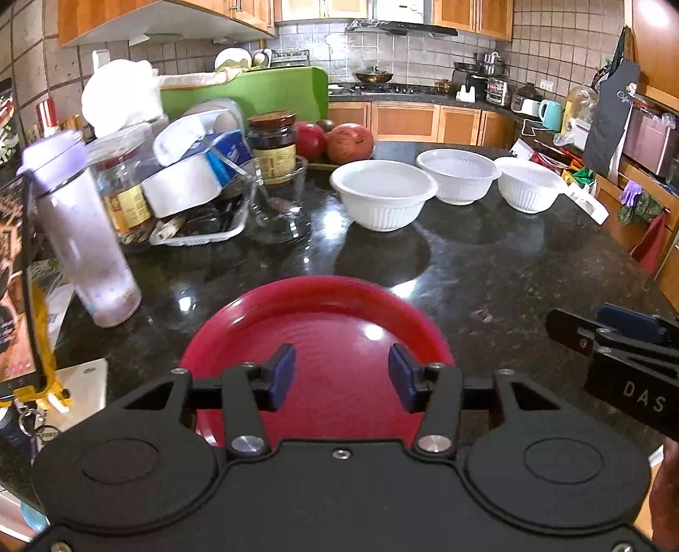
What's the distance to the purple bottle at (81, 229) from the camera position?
20cm.
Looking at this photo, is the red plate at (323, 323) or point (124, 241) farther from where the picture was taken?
Point (124, 241).
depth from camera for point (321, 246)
36cm.
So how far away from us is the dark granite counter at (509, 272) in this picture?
32cm.
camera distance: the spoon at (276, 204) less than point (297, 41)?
Yes.
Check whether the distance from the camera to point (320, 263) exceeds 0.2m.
Yes.
